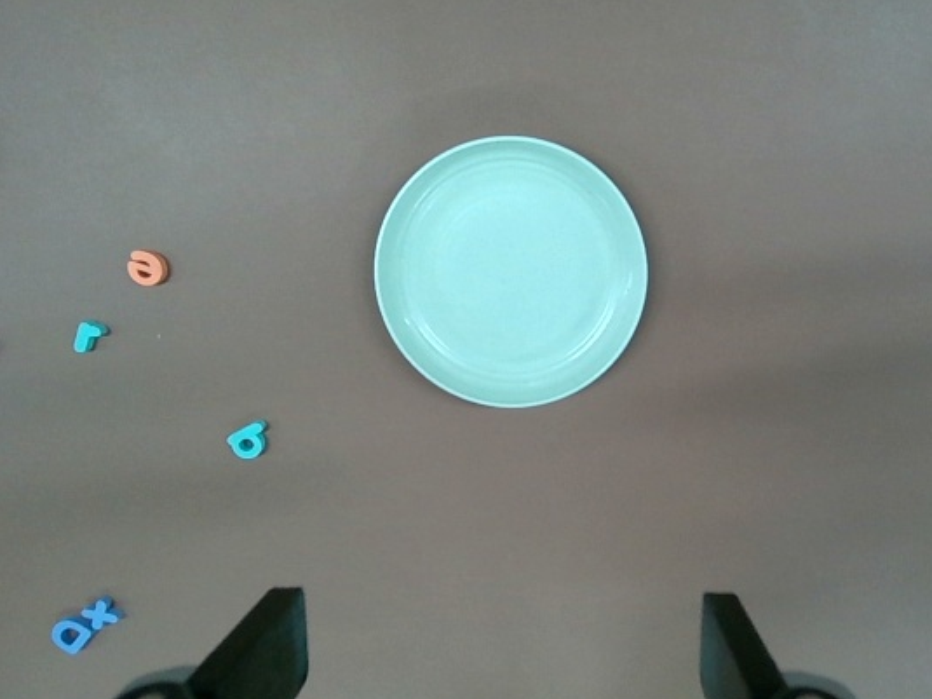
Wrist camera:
Image up/down needed from the gripper's centerline for the green plate @ (511, 274) = up
TCP to the green plate @ (511, 274) along tool axis (cm) = 35.9
